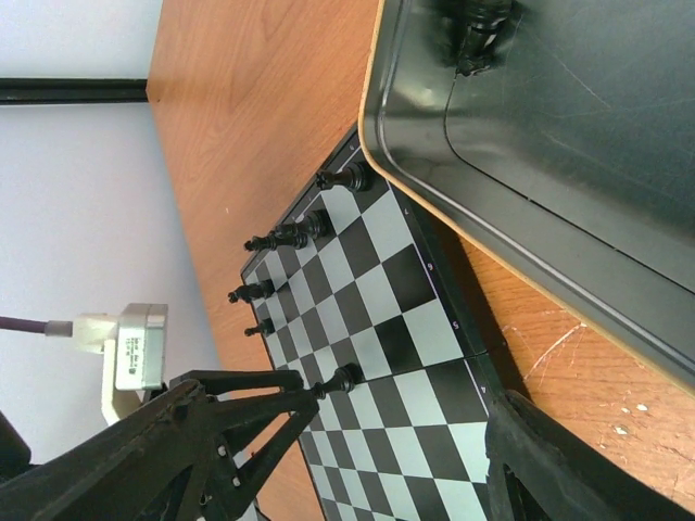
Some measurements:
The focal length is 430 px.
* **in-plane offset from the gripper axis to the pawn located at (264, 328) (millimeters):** left 85 and down 177
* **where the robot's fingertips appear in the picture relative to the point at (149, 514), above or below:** above
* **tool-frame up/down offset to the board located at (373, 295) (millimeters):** down 69
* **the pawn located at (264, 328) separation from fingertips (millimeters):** 327
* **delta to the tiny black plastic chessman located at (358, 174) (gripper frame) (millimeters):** right 3, up 4 and forward 166
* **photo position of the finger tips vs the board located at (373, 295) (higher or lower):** lower
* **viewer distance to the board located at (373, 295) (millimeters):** 262
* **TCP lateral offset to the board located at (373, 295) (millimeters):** right 12
